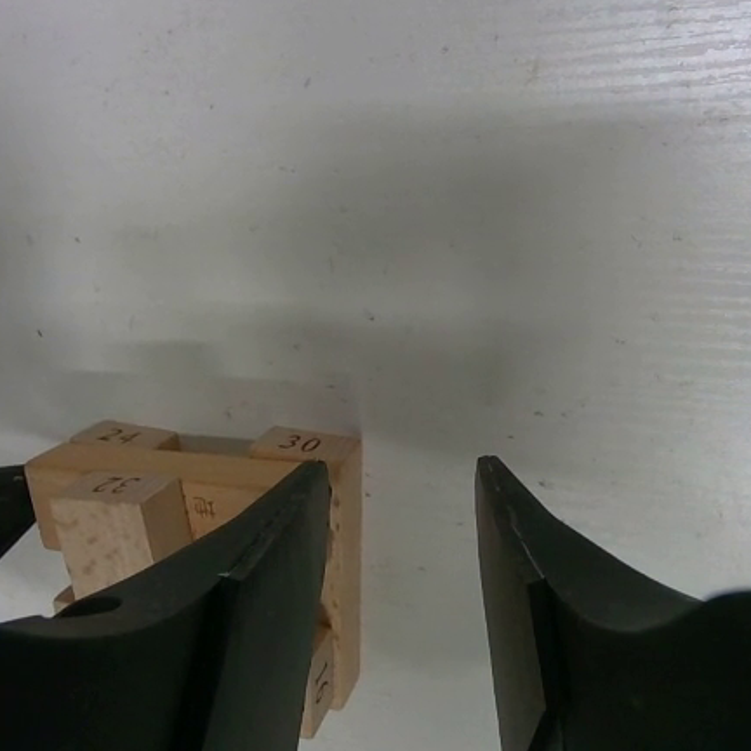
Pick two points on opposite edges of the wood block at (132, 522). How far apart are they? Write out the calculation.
True size ≈ 2.8 cm
Endpoints: (61, 543), (183, 508)
Size in the image = sqrt((183 - 61)^2 + (543 - 508)^2) = 127 px
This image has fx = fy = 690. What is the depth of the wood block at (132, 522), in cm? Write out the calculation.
Distance from the camera = focal length * true size / size in the image = 690 * 2.8 / 127 = 15.2 cm
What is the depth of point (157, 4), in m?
0.15
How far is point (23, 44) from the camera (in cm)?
16.3
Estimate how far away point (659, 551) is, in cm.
16.1
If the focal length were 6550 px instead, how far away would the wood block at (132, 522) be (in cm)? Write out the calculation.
Distance from the camera = focal length * true size / size in the image = 6550 * 2.8 / 127 = 144.4 cm
